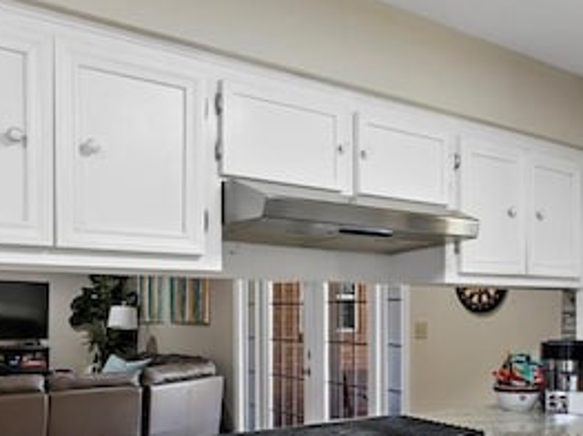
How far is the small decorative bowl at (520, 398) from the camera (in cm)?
305.1
